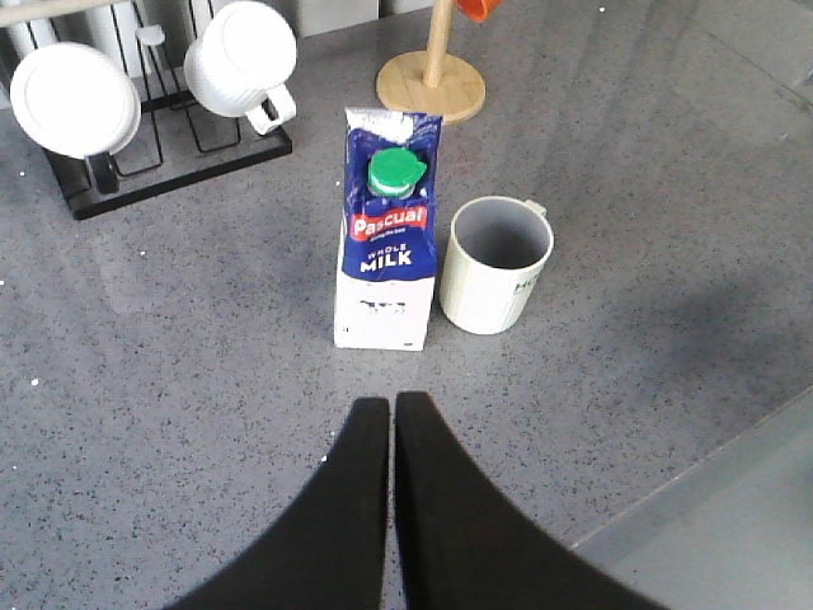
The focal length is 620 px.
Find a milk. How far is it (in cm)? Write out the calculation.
Location: (385, 231)
Edges: (341, 227), (434, 232)
Span in the image = √((434 − 341)² + (232 − 227)²) = 93 px
Actual span ≈ 6.3 cm
Depth = focal length × actual span ÷ span in the image = 620 × 6.3 ÷ 93 = 42.0 cm
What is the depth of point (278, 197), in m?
0.634
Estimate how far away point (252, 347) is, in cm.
52.9
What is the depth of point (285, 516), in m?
0.074
